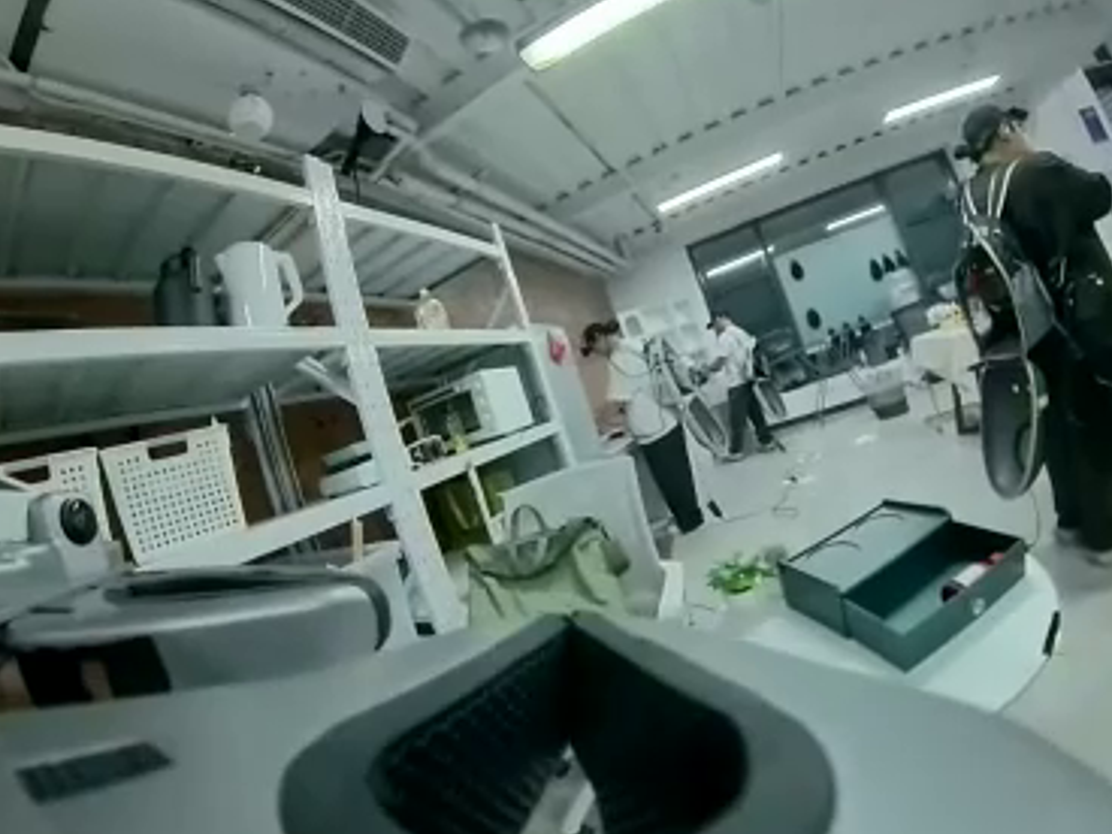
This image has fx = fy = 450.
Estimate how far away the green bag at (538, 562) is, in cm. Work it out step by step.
True size ~ 46.0 cm
Endpoints: (469, 567), (626, 556)
Apparent size = sqrt((626 - 469)**2 + (567 - 556)**2) = 157 px
Depth = focal length * true size / apparent size = 450 * 46.0 / 157 = 131.8 cm
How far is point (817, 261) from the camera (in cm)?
479.8
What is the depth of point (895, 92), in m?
3.11
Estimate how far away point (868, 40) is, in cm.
247.5
